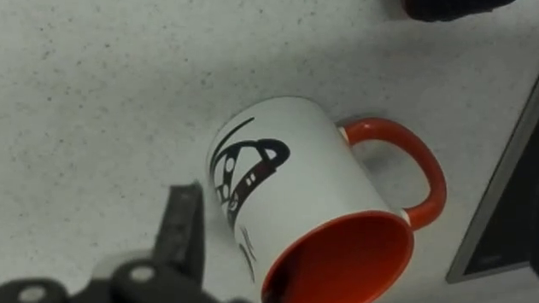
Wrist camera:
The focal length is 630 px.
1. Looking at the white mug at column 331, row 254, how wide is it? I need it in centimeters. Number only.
12.0
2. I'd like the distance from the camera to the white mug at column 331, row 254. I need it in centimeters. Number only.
35.9
